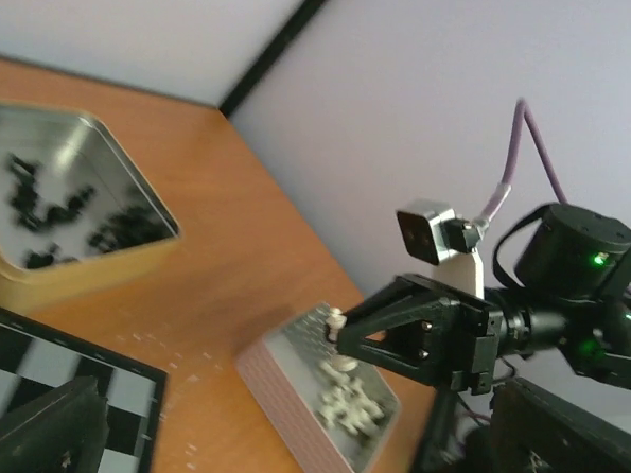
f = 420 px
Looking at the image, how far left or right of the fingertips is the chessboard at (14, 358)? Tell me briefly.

From here, 196mm to the left.

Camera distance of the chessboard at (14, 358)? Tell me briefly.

About 284mm.

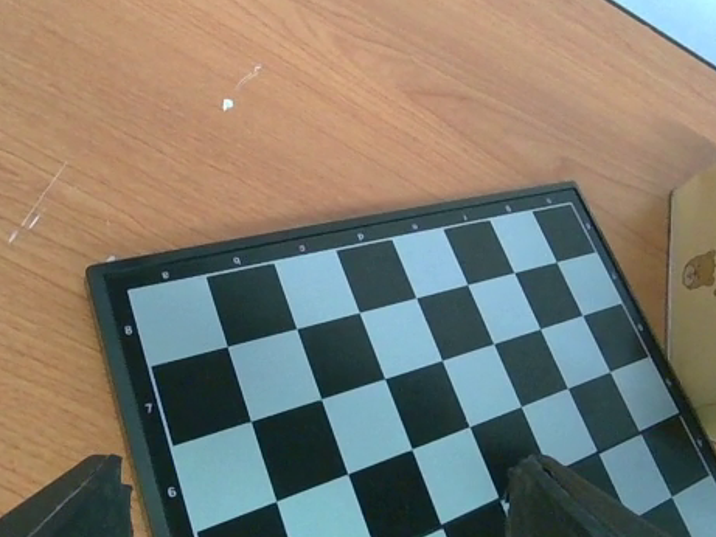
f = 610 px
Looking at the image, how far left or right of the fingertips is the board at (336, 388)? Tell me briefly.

From here, 7mm to the right.

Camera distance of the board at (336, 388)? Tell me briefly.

About 256mm.

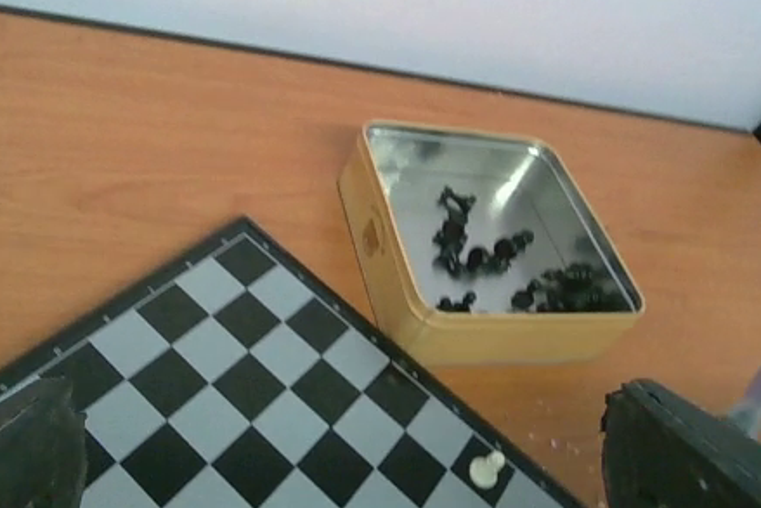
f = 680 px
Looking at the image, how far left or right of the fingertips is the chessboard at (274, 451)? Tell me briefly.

From here, 36mm to the left.

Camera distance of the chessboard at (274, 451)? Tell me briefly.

About 356mm.

